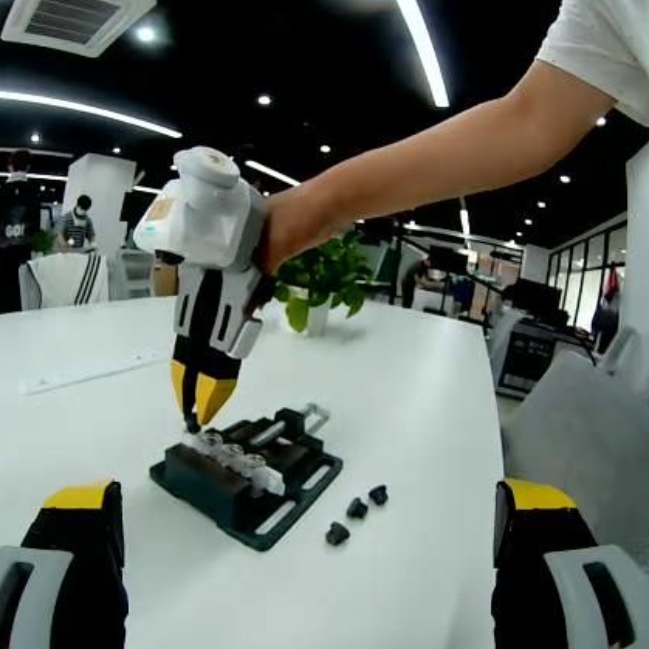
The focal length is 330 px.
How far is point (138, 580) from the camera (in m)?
0.157
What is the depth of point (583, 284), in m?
3.713
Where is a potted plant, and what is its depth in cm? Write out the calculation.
Position in the image: (332, 281)
Opposite edges: (285, 305), (368, 263)
Span in pixels = √((368 − 285)² + (305 − 263)²) = 93 px
Physical span ≈ 25.3 cm
Depth = focal length × physical span / span in pixels = 330 × 25.3 / 93 = 89.8 cm
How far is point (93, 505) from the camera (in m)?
0.070
